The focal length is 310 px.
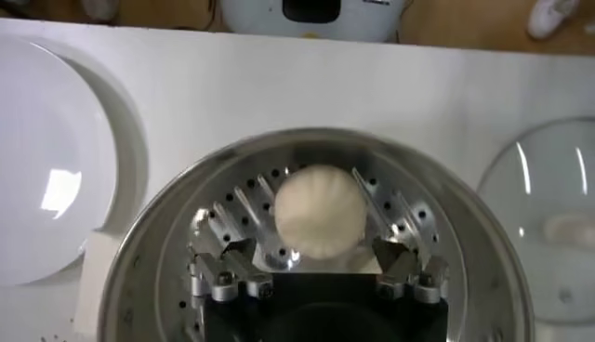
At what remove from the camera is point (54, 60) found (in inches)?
15.02

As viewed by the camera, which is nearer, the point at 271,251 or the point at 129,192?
the point at 271,251

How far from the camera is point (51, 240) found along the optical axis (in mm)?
415

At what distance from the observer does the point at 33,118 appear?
0.40m

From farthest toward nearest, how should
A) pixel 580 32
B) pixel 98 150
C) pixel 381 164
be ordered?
1. pixel 580 32
2. pixel 98 150
3. pixel 381 164

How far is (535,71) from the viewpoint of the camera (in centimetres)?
41.2

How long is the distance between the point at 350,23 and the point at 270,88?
638mm

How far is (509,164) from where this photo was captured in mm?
419

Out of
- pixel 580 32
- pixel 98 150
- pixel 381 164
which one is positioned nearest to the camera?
pixel 381 164

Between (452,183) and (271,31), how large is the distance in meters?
0.86

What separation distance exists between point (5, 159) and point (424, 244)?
0.54m

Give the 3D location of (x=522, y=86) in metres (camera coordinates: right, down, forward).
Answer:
(0.304, -0.117, 0.413)

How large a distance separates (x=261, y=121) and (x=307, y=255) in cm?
22.6

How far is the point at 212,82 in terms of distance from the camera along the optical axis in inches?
16.05

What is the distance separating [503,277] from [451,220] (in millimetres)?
57

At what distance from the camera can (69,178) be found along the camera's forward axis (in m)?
0.41

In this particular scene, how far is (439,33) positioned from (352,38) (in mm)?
381

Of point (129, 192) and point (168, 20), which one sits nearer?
point (129, 192)

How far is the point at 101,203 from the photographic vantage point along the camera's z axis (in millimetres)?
404

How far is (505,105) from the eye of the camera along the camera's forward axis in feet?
1.36

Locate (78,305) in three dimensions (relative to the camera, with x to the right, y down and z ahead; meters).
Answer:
(-0.167, 0.100, 0.227)

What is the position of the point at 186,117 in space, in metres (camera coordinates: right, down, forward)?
(-0.155, -0.074, 0.410)
